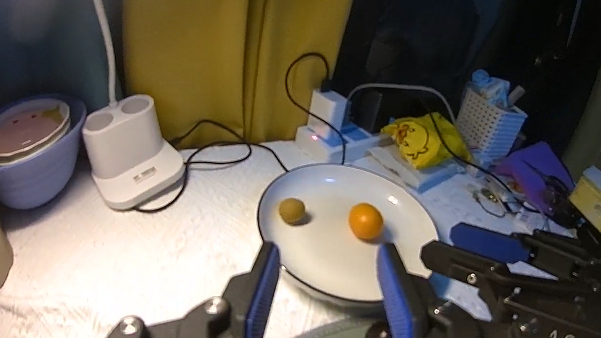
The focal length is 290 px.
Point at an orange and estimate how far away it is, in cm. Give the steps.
Position in the image: (366, 222)
Edge pixels: (357, 204), (374, 238)
Apparent size = √((374 - 357)² + (238 - 204)²) = 38 px
True size ≈ 3.7 cm
Distance = focal length × true size / apparent size = 290 × 3.7 / 38 = 28.2 cm
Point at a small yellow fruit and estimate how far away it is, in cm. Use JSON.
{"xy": [292, 209], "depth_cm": 27.5}
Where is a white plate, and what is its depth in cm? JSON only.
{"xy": [334, 265], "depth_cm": 25.4}
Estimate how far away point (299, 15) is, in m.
0.302
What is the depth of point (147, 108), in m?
0.266
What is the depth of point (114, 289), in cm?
17.9
